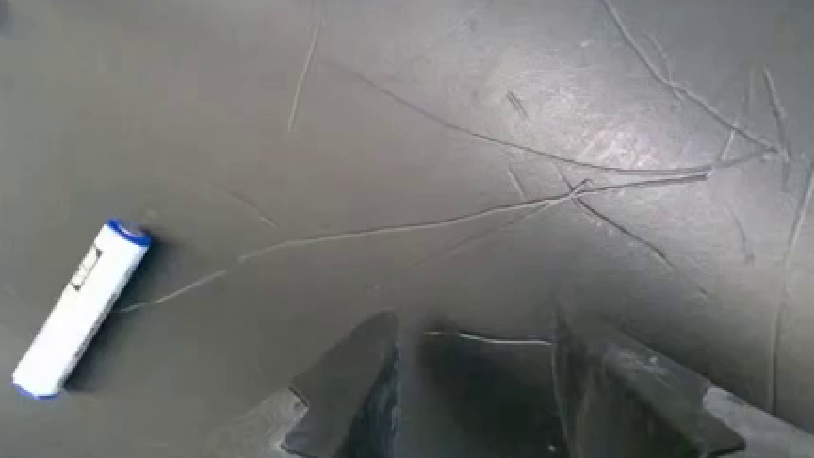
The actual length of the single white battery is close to 44 mm.
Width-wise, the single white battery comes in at 10 mm.
